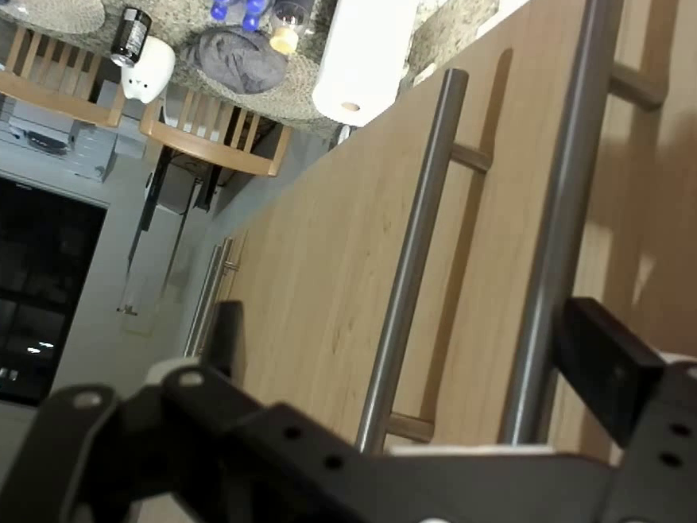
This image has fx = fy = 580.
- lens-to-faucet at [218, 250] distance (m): No faucet in view
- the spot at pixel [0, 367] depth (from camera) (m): 4.25
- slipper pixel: No slipper in this image
